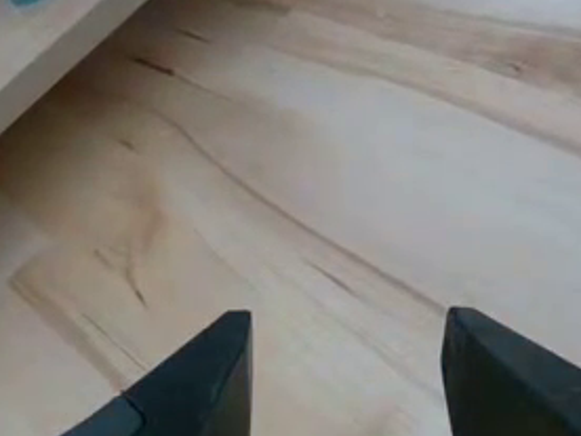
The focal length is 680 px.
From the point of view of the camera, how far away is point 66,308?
21.8 centimetres

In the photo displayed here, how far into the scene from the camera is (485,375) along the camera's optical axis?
8.6cm

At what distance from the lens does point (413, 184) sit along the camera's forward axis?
205mm

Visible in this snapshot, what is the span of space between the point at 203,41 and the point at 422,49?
9.6 cm

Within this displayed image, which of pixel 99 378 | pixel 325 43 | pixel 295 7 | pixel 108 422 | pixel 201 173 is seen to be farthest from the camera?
pixel 295 7

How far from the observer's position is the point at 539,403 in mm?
72

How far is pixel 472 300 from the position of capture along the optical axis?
0.175 metres

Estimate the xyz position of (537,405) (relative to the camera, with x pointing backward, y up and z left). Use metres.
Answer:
(-0.072, -0.020, -0.026)

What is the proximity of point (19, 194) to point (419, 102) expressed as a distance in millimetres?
153

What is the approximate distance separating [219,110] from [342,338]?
110 millimetres

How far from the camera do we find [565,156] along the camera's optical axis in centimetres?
19.3

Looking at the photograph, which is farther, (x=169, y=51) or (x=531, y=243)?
(x=169, y=51)

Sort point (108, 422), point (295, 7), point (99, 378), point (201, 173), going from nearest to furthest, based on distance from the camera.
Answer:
1. point (108, 422)
2. point (99, 378)
3. point (201, 173)
4. point (295, 7)

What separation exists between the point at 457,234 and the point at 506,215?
0.014 meters

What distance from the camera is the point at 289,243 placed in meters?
0.206

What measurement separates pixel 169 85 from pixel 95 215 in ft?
0.213

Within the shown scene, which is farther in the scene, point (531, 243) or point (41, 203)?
point (41, 203)

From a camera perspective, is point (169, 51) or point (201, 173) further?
point (169, 51)

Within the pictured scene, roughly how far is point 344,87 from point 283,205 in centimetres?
5.3

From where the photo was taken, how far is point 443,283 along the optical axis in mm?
181

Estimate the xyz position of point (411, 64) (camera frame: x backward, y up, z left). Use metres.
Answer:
(-0.236, 0.053, -0.042)

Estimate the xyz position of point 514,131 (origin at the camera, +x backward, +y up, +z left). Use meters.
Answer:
(-0.204, 0.026, -0.067)

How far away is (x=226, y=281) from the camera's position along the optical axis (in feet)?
0.670
